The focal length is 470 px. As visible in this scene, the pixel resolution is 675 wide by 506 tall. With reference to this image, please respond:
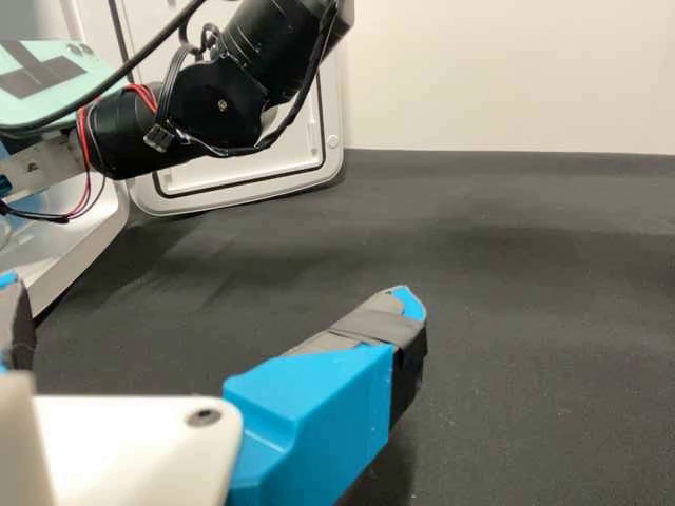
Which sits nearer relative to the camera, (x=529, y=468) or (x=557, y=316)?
(x=529, y=468)

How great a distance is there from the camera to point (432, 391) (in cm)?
28.3

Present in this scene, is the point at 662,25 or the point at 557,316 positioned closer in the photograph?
the point at 557,316

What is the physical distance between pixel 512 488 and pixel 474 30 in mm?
608

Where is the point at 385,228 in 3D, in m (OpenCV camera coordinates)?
(0.054, -0.028, 0.501)

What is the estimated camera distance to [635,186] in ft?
1.851

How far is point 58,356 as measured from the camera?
336mm

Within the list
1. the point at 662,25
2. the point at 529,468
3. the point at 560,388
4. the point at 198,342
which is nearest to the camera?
the point at 529,468

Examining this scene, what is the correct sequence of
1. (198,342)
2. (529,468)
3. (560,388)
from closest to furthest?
1. (529,468)
2. (560,388)
3. (198,342)

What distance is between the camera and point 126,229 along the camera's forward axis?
54.1cm

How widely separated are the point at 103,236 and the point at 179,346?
0.219 meters

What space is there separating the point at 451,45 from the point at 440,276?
1.373 feet

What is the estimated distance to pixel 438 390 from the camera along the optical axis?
28.3 cm

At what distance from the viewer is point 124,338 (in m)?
0.351

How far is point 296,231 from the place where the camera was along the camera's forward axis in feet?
1.665

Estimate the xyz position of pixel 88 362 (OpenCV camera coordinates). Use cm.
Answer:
(-17.0, 7.4, 32.9)

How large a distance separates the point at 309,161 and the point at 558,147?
36.5 centimetres

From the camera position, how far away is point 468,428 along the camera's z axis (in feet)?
0.844

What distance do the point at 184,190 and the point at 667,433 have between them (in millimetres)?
493

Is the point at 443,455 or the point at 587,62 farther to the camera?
the point at 587,62

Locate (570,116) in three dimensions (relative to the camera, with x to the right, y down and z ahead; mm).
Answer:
(328, -193, 666)

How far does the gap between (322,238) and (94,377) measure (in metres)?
0.246

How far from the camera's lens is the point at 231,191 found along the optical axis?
1.890 feet
